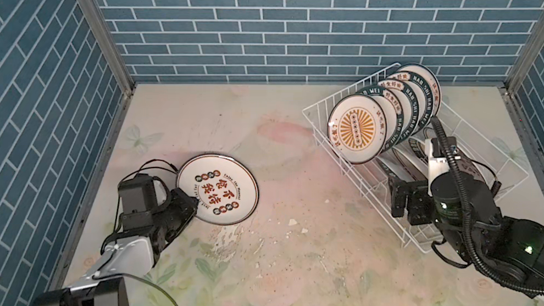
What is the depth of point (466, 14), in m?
1.083
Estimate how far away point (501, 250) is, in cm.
51.4
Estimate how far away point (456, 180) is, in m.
0.476
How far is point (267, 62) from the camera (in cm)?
121.4
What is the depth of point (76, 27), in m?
1.013
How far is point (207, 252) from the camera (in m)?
0.900
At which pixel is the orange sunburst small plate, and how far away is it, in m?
(357, 126), 1.036 m
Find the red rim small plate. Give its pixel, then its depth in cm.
(434, 84), 102.9 cm
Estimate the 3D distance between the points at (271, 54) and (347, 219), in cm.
52.4
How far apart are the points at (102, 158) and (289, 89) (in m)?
0.563
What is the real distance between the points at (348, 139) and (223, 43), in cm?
45.3
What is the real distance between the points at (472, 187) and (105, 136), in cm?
101.9
